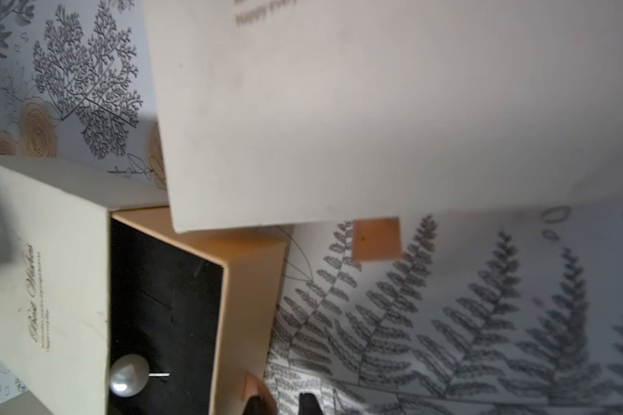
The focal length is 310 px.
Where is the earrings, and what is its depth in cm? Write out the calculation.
Pixel: (128, 381)
Edges: (125, 355), (143, 387)
Size in pixels = √((143 - 125)² + (387 - 355)²) = 37 px
Physical size ≈ 1.3 cm
Depth = focal length × physical size / size in pixels = 310 × 1.3 / 37 = 10.9 cm
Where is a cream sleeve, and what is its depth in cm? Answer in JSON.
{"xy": [45, 291], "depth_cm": 12.0}
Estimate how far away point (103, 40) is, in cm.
13.3
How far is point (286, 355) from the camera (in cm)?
11.0
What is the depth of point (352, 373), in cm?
9.9
